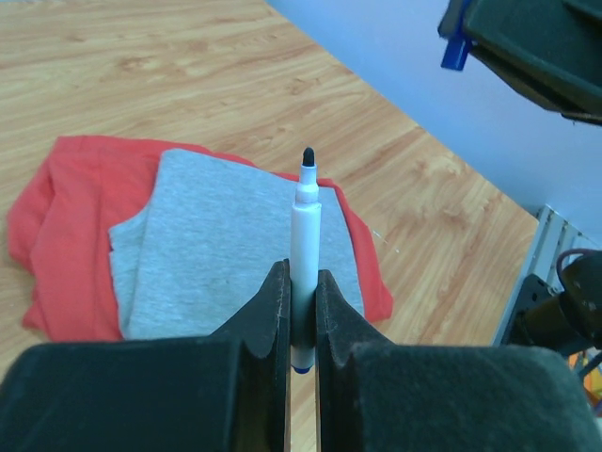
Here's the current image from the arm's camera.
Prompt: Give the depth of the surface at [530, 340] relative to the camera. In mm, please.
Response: 412 mm

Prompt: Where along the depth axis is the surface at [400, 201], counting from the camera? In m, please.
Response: 0.504 m

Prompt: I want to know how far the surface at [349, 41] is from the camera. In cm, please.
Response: 70.2 cm

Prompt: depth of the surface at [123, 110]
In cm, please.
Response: 41.6 cm

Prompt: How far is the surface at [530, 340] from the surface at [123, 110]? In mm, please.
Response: 531 mm

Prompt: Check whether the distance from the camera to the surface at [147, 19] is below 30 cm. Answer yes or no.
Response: No

